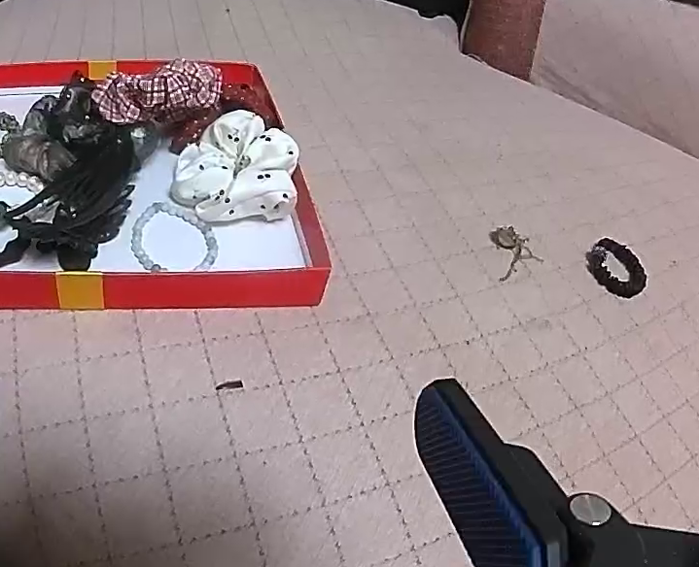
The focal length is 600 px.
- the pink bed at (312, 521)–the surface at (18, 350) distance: 17.2 cm
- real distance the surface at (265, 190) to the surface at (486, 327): 16.2 cm
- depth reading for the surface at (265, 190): 35.3 cm
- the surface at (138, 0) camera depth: 64.6 cm
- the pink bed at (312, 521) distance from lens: 25.4 cm
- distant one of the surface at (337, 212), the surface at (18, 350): The surface at (337, 212)
